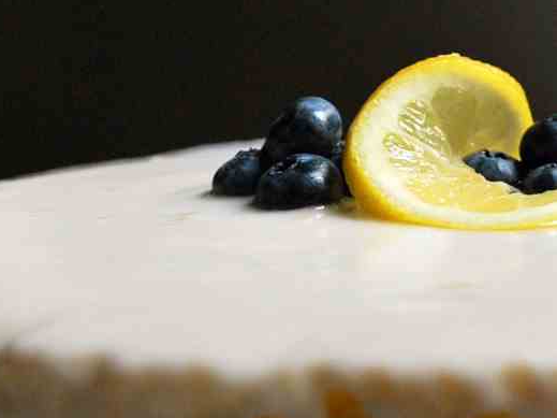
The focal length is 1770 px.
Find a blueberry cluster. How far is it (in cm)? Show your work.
Location: (292, 160)
Edge pixels: (215, 193), (342, 128)
Size in pixels = sqrt((342 - 215)**2 + (193 - 128)**2) = 143 px
Actual size ~ 2.7 cm
Depth = focal length * actual size / size in pixels = 1770 * 2.7 / 143 = 33.4 cm
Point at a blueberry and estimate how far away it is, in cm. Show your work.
Location: (299, 183)
Edge pixels: (255, 190), (341, 176)
Size in pixels = sqrt((341 - 255)**2 + (190 - 176)**2) = 87 px
Actual size ~ 1.6 cm
Depth = focal length * actual size / size in pixels = 1770 * 1.6 / 87 = 32.6 cm
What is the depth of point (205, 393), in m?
0.248
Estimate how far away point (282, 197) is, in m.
0.329
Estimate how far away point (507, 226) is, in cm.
30.3
